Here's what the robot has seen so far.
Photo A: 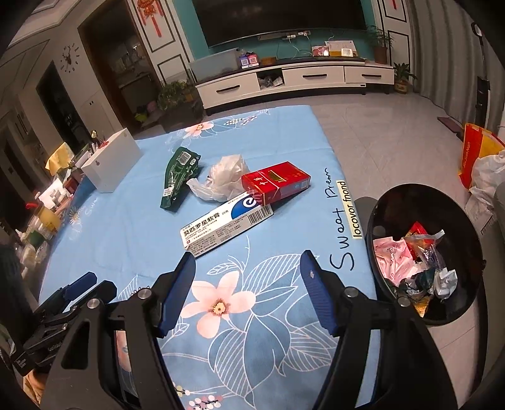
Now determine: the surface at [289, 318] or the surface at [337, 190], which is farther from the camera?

surface at [337, 190]

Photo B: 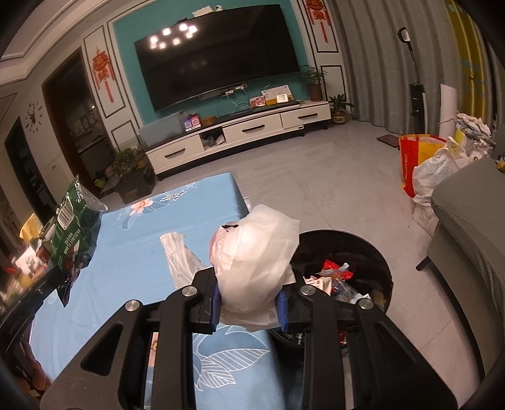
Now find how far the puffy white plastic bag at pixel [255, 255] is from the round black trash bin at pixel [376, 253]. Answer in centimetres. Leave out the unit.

28.9

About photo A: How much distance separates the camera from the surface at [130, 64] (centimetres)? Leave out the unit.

256.7

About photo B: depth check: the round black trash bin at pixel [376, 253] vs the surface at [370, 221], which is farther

surface at [370, 221]

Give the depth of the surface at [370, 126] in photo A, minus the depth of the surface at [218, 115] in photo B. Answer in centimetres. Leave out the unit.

-88.5

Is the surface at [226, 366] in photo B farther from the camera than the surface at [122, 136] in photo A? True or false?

false

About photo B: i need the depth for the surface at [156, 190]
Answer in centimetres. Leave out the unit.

183.3

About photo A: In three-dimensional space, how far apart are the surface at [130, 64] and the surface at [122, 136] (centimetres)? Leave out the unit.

389.3

